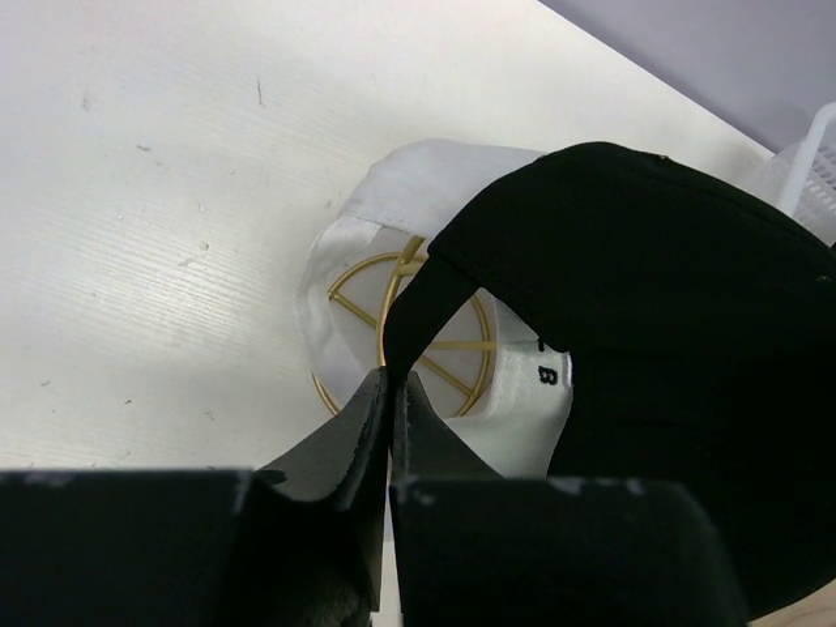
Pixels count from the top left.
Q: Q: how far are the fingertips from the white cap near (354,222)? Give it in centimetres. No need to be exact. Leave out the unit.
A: 6
